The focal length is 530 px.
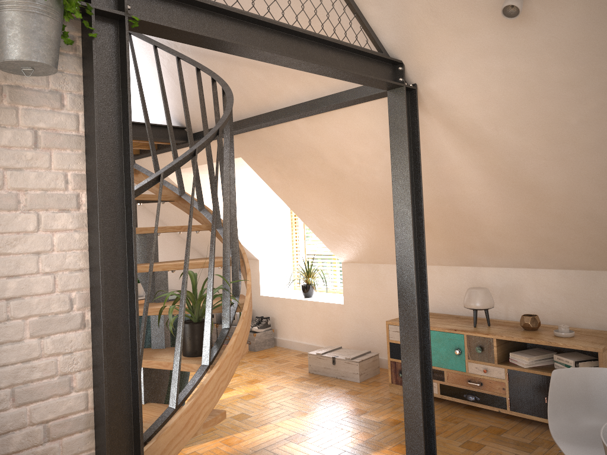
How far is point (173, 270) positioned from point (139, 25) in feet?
5.47

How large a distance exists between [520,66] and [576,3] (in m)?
0.45

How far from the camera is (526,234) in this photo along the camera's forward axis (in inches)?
158

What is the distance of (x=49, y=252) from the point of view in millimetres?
1814

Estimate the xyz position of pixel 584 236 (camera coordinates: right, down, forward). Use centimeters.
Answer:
(201, 23, 375)

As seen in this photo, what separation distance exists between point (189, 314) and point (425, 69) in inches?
95.3

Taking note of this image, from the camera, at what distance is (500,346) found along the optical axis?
4.01 meters

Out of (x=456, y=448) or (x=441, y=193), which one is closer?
(x=456, y=448)

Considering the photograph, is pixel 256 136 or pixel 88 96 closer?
pixel 88 96

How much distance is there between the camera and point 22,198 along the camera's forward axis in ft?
5.79

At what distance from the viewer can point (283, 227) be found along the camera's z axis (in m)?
7.23

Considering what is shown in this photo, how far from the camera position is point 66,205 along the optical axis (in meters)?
1.86

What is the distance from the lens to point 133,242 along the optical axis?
193 centimetres

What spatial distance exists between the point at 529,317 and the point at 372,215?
1536 mm

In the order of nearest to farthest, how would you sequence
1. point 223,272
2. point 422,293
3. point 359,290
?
point 223,272 < point 422,293 < point 359,290

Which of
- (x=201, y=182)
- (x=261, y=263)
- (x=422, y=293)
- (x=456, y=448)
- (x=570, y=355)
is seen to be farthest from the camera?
(x=261, y=263)

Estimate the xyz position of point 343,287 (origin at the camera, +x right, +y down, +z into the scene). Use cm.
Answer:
(45, 92, 585)

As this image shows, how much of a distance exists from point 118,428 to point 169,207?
5.05m

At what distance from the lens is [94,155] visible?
6.10ft

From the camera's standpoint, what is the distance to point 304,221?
546 centimetres

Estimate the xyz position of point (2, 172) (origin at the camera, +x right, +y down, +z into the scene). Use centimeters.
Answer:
(-99, -11, 172)

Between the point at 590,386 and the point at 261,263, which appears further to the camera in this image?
the point at 261,263

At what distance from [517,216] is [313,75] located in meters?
1.83
